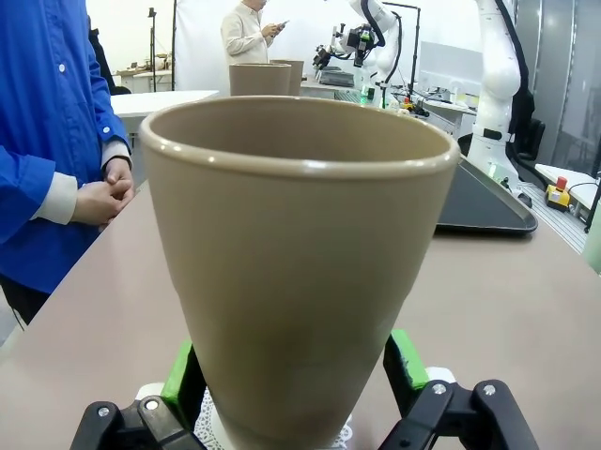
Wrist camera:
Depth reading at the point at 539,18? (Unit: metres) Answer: 2.597
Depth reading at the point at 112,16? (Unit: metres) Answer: 3.449
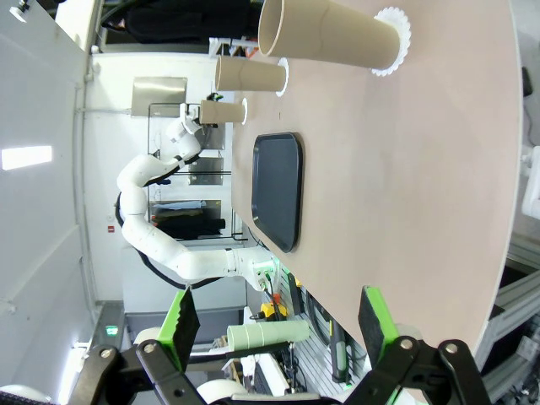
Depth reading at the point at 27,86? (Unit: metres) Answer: 1.935
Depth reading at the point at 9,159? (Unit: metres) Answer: 1.819
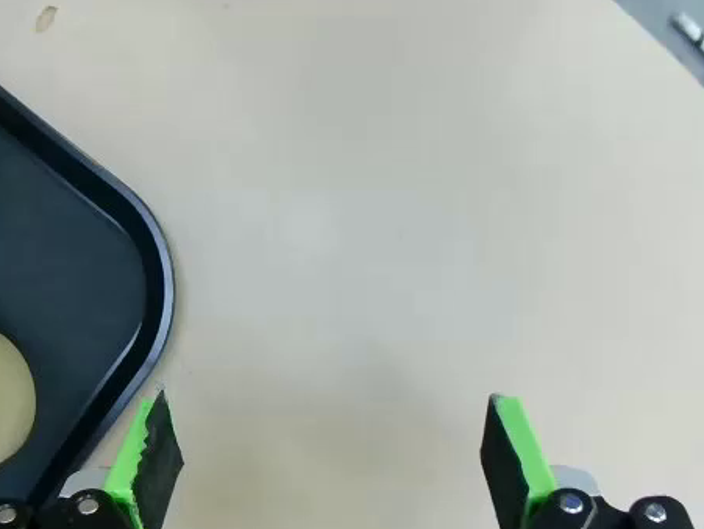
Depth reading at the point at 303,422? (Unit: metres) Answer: 0.245
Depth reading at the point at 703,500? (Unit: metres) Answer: 0.281
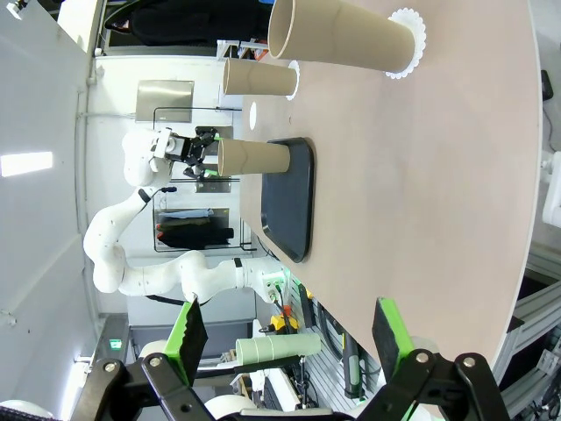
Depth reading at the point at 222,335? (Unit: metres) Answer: 4.933
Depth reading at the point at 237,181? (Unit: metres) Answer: 4.555
